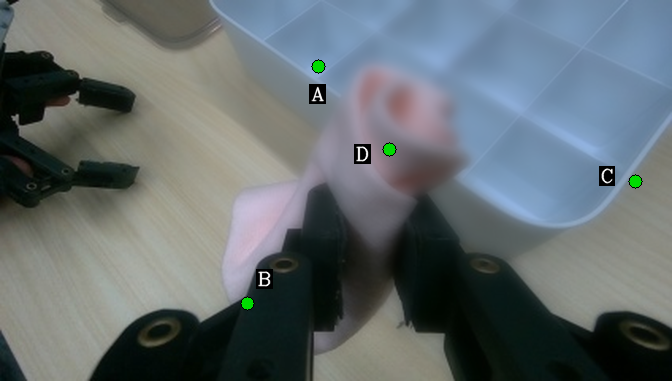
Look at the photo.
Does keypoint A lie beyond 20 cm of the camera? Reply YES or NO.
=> YES
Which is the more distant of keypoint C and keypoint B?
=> It would be keypoint C.
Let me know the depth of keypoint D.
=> 7.7 cm, roughly.
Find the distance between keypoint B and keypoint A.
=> Just about 30.1 cm.
